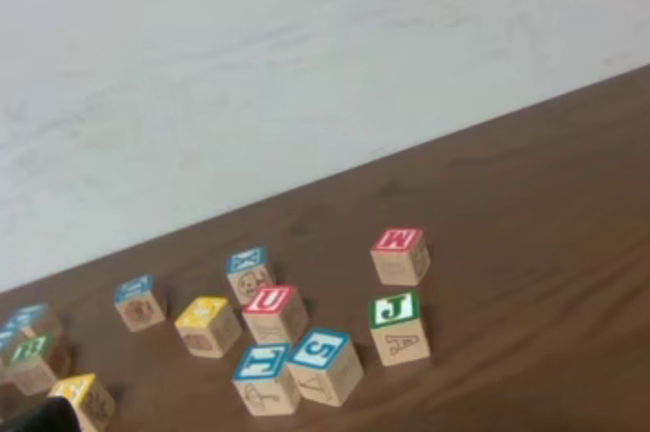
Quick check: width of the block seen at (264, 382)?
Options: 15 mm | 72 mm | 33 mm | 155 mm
33 mm
